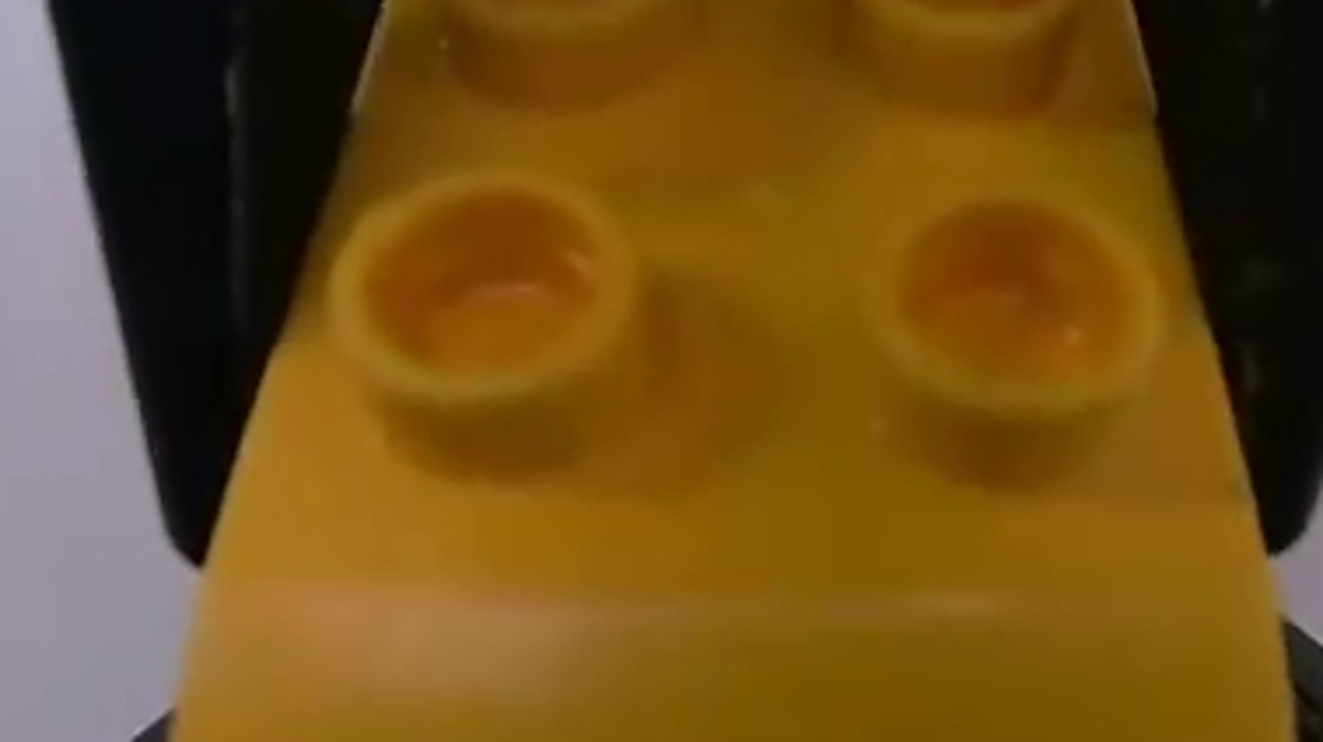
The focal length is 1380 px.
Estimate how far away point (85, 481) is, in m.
0.117
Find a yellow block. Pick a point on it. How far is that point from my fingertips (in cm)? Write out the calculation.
Where the fingertips would meet: at (784, 694), depth ≈ 9.5 cm
Yellow block: at (743, 596), depth ≈ 5.5 cm
Forward = object depth - fingertip depth = 5.5 - 9.5 = -4.0 cm
Right of the fingertips ≈ -0.2 cm
Down from the fingertips ≈ -1.8 cm
Distance = sqrt(forward^2 + right^2 + down^2) = sqrt((-4.0)^2 + (-0.2)^2 + (-1.8)^2) = 4.4 cm
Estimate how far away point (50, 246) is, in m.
0.134
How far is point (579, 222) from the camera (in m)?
0.062
